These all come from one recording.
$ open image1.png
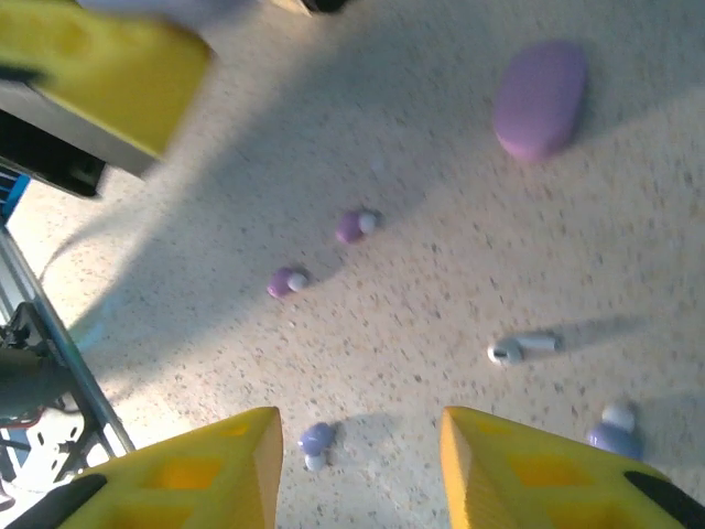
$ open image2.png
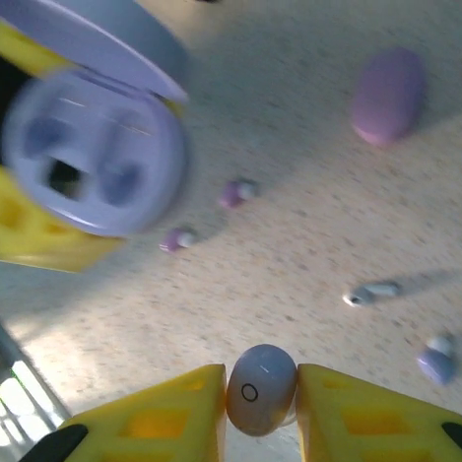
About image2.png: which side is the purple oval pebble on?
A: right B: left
A
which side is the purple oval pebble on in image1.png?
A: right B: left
A
